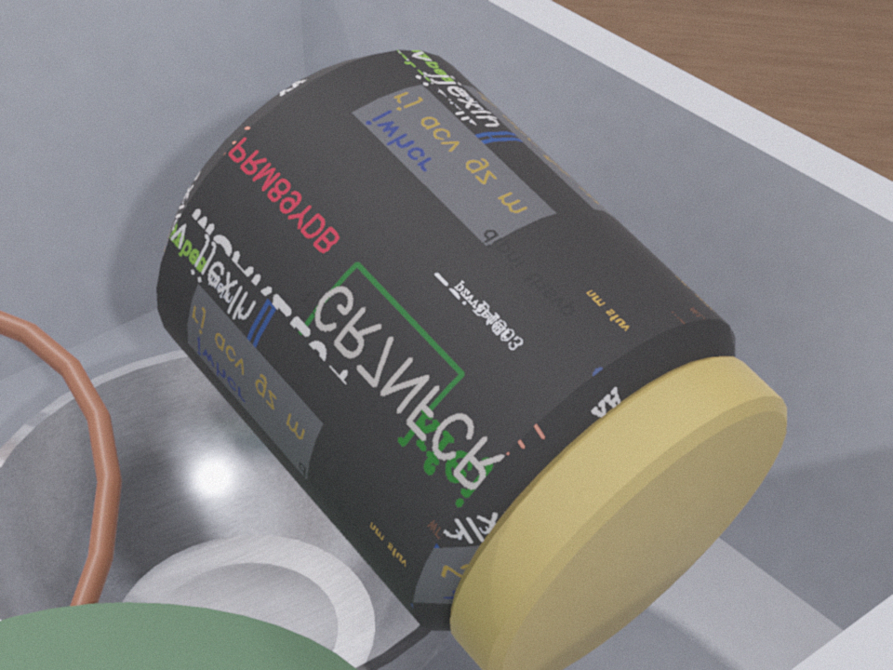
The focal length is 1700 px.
### Is the jar seen at x=464, y=358 at less than 19 cm from the camera? (Y/N)
N.

### Tell me the distance between the camera and the surface at x=600, y=258.
32.0 cm.

### Distance of the surface at x=153, y=581 from the lens?
42.4 cm.

### Camera-to-surface at x=288, y=33 range?
50.0 cm.

### Is the surface at x=228, y=602 at less than 80 cm from the camera? (Y/N)
Y.

### Of the surface at x=557, y=268 and the surface at x=800, y=162, which sits deeper in the scene?
The surface at x=800, y=162.

